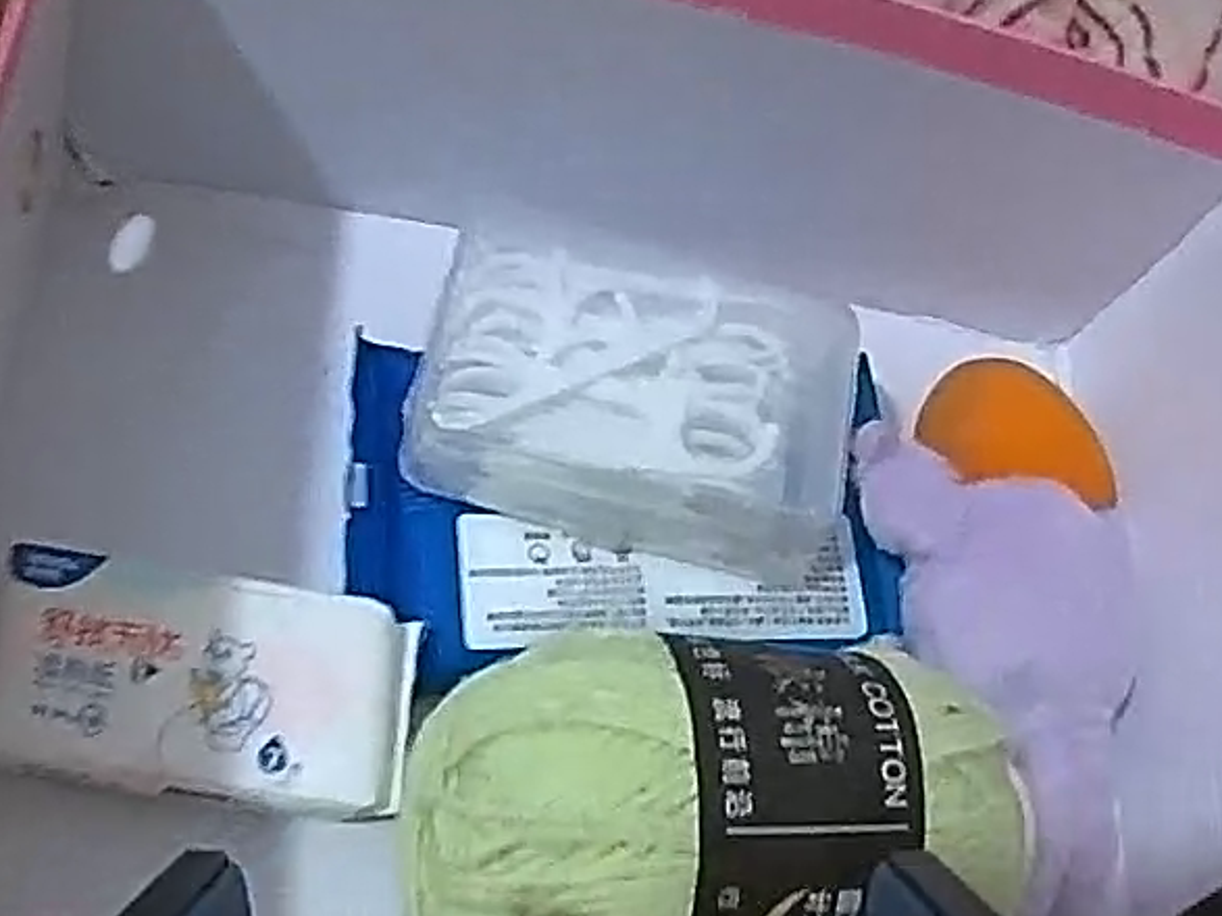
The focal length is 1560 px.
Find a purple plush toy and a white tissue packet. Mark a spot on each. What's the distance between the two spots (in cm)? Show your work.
Purple plush toy: pixel (1037, 613), depth ≈ 32.6 cm
White tissue packet: pixel (205, 696), depth ≈ 28.9 cm
Difference across the image ≈ 17.2 cm
Depth difference = 32.6 - 28.9 = 3.7 cm
Total distance = √(difference across the image² + depth difference²) = √(17.2² + 3.7²) = 17.6 cm
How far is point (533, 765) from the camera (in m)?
0.260
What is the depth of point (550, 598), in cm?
32.2
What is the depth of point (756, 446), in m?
0.317
